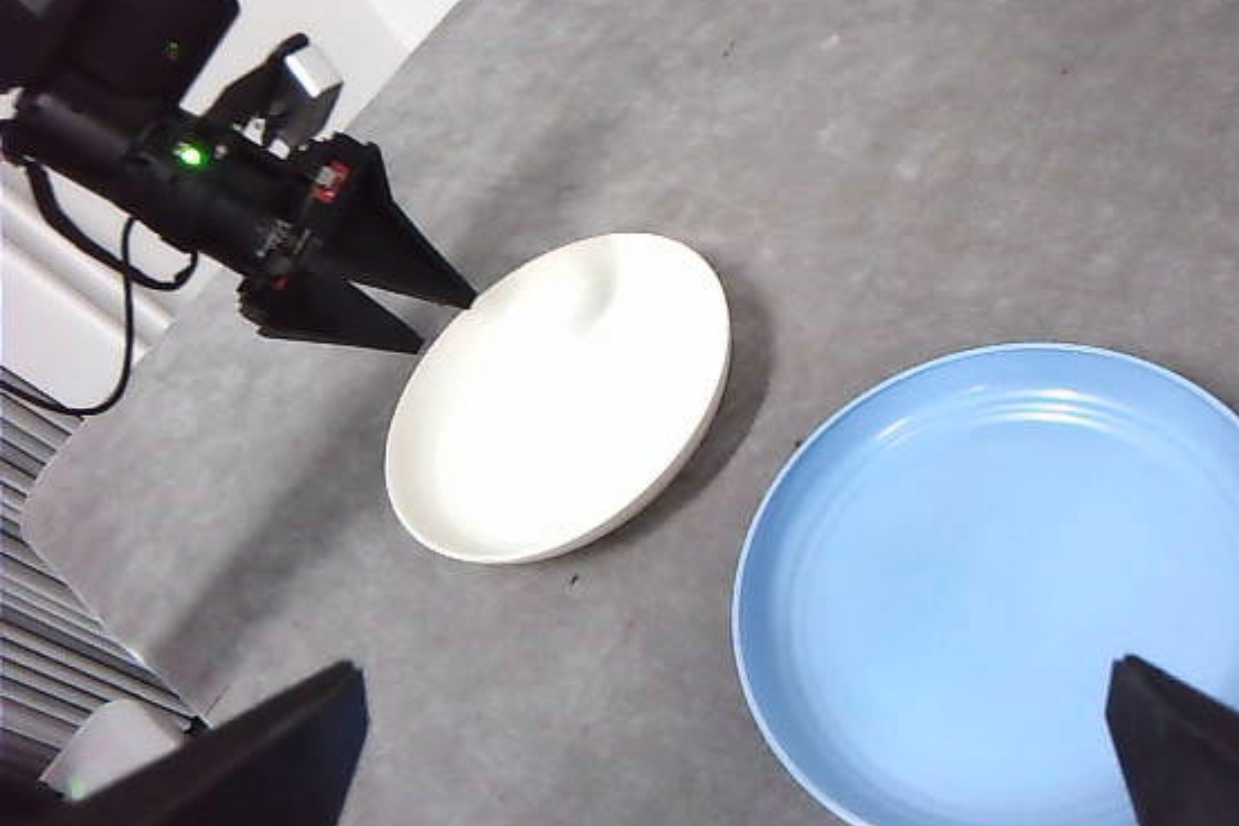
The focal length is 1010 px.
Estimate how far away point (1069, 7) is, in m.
0.540
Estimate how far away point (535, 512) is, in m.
0.492
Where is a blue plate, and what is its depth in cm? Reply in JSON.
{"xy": [1022, 584], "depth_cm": 37.1}
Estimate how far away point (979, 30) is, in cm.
56.2
